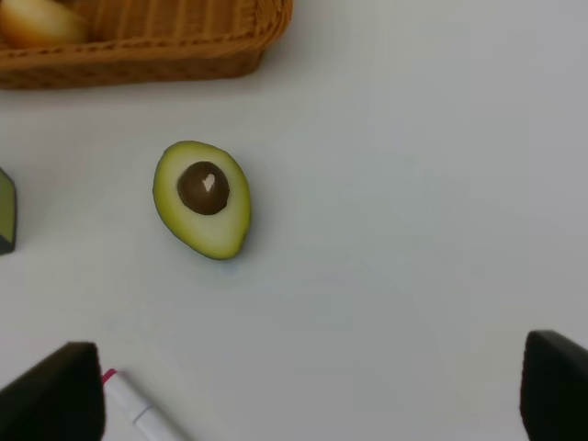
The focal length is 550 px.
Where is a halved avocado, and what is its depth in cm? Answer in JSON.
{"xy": [202, 197], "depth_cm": 37.3}
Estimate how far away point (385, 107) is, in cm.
45.2
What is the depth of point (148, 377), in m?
0.37
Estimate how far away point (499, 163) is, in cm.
42.0
